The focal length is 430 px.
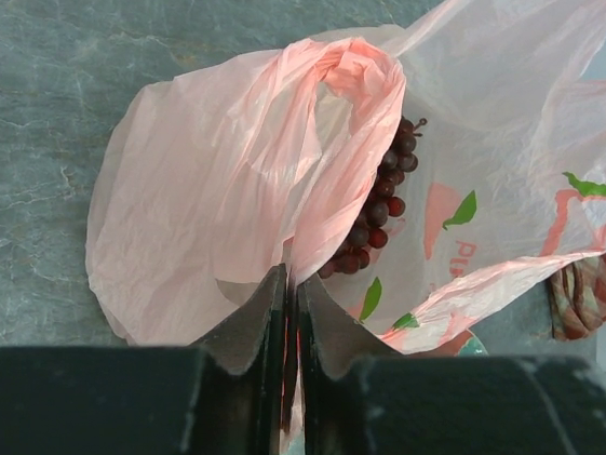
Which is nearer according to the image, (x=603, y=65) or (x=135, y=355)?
(x=135, y=355)

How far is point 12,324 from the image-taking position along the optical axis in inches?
10.65

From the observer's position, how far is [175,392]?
0.118 feet

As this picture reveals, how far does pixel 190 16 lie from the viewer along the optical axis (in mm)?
357

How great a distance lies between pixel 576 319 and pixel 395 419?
766mm

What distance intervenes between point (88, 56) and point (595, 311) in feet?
2.602

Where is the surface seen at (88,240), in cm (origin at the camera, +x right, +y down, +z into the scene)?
(-15.1, 0.9, 29.2)

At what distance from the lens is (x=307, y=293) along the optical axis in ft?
0.385

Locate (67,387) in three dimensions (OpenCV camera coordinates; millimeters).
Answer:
(-18, 12, 32)

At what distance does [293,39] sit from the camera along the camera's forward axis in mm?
420

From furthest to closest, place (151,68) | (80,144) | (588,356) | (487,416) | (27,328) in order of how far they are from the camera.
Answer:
(588,356) > (151,68) > (80,144) > (27,328) > (487,416)

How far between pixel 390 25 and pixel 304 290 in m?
0.478

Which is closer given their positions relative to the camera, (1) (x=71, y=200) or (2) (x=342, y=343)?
(2) (x=342, y=343)

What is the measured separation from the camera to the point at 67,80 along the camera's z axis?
298 mm

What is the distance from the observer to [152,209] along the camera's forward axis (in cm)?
26.5

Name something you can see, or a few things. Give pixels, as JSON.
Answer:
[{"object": "bag", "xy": [215, 200]}]

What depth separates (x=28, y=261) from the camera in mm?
278

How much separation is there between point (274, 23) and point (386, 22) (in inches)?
6.51
